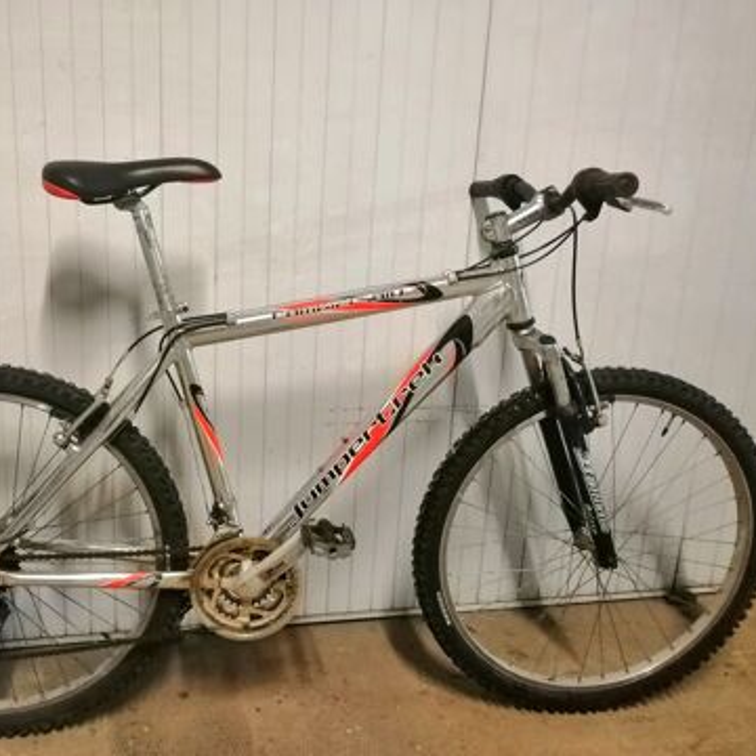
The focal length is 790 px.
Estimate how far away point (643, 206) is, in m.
1.062
